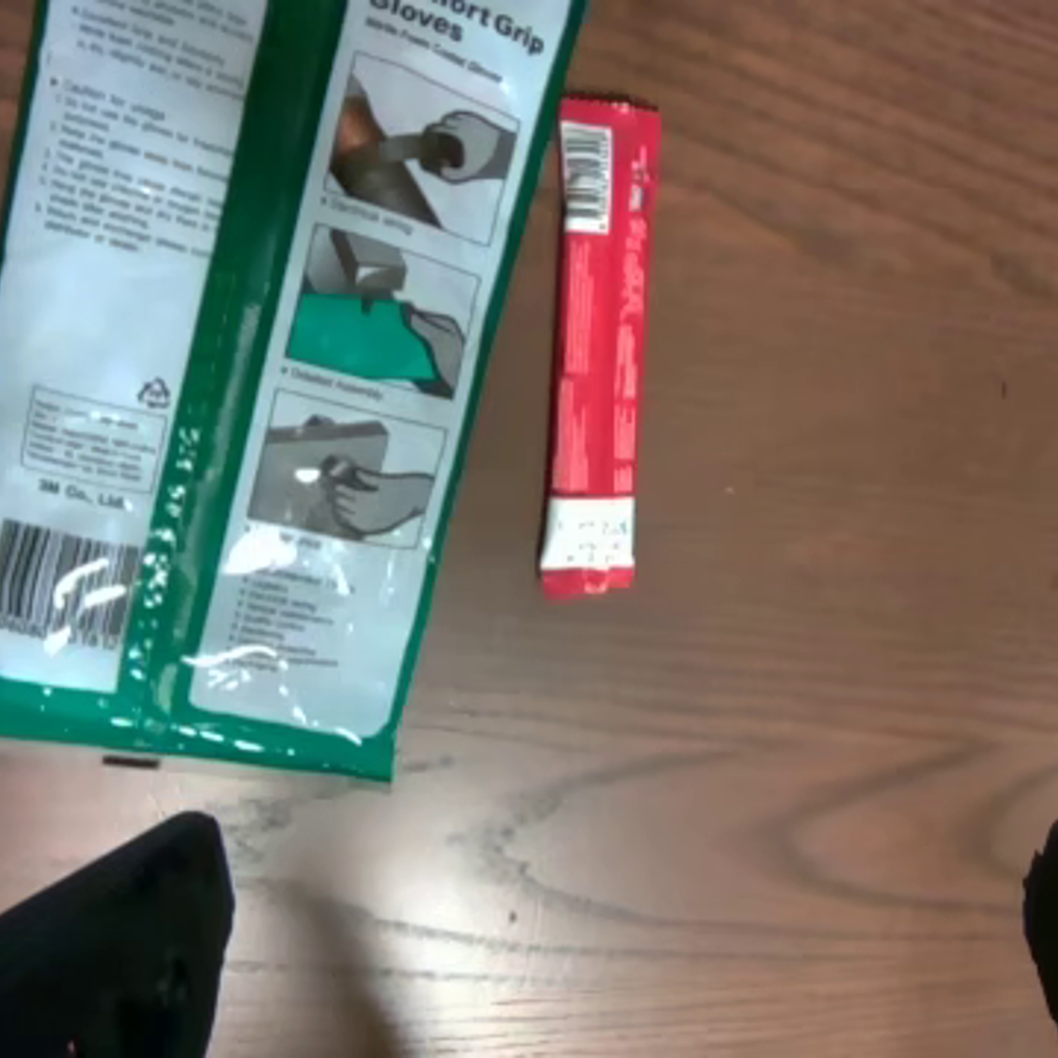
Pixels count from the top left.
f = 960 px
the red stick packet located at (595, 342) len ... 0.158 m
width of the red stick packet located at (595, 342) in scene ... 0.030 m
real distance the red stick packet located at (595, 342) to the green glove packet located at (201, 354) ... 0.115 m
